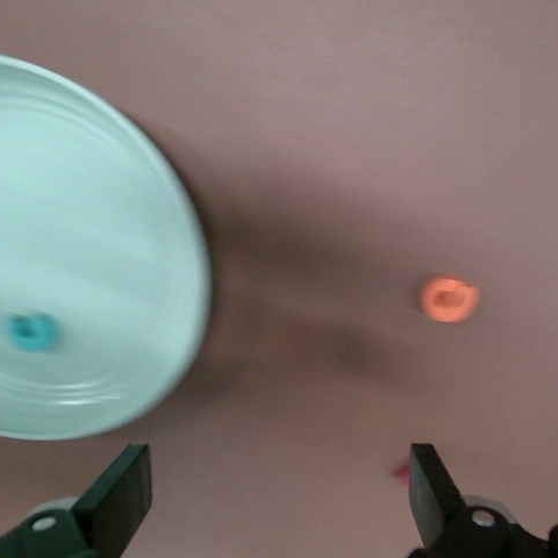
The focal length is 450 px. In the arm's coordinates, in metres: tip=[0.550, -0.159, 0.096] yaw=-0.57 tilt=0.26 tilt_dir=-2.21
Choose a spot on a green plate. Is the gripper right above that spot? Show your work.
Green plate: at (71, 267)
Going straight down, the gripper lands at: (294, 330)
Offset right in the image ≈ -0.121 m
Offset up in the image ≈ 0.040 m
Image right, in the arm's axes = (cos(yaw), sin(yaw)) = (cos(-0.57), sin(-0.57)) = (0.842, -0.540)
Image up, in the arm's axes = (-sin(yaw), cos(yaw)) = (0.540, 0.842)
Move = offset right × image right + offset up × image up = -0.121 × (0.842, -0.540) + 0.040 × (0.540, 0.842) = (-0.080, 0.099) m
New position = tip + move = (0.550, -0.159) + (-0.080, 0.099) = (0.470, -0.060) m
Distance to move = √((-0.080)² + 0.099²) = 0.127 m
Lined up (within 0.02 m)? 0.127 ≥ 0.02, so no
